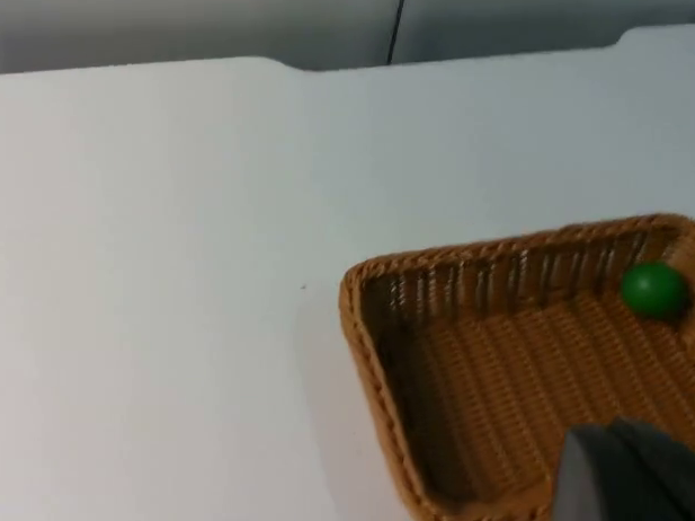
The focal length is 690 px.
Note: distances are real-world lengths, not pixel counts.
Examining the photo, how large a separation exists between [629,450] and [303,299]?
0.426 meters

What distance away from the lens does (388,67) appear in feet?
2.310

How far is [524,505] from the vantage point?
0.394m

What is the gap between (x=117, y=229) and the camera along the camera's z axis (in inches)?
21.49

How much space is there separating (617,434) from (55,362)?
43.6 cm

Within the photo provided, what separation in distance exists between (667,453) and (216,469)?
14.73 inches

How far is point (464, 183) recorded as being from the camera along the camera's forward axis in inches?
24.26

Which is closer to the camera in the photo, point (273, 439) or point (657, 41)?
point (273, 439)

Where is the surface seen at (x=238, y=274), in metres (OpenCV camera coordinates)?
(-0.084, 0.011, 0.531)

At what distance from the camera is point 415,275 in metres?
0.479

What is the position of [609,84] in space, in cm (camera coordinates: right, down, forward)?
(27.2, -18.3, 72.5)

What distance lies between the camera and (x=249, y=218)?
0.567 m

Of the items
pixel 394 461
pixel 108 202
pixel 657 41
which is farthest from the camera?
pixel 657 41

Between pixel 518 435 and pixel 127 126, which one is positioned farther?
pixel 127 126

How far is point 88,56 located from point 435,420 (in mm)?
478

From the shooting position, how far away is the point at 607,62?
2.448ft

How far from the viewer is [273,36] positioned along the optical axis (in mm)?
698

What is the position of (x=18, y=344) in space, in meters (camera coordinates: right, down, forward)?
(-0.225, 0.058, 0.478)

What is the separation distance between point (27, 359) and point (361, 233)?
0.262 metres

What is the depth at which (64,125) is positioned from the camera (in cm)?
60.8

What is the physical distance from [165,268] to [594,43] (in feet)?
1.886

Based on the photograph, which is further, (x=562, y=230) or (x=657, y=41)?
(x=657, y=41)

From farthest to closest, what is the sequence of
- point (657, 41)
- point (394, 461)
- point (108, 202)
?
point (657, 41), point (108, 202), point (394, 461)
